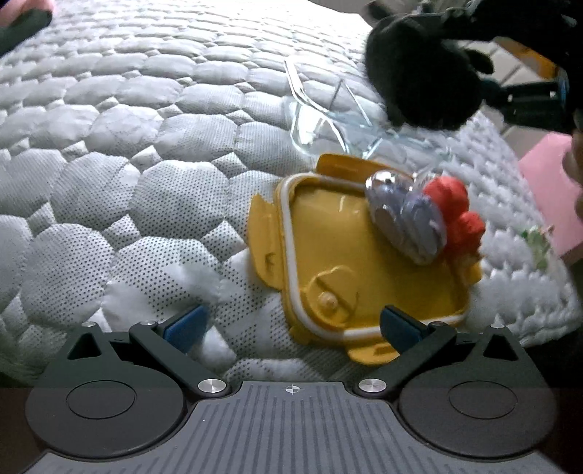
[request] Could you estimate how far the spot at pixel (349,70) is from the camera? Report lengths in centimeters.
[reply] 42.3
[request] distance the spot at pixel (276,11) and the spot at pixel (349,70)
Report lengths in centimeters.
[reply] 39.4
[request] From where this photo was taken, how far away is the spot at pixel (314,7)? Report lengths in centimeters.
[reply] 79.5
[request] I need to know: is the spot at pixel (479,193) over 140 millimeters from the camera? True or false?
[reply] True
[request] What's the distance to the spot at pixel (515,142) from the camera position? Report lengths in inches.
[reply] 27.2
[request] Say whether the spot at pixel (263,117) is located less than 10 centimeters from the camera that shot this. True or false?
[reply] False
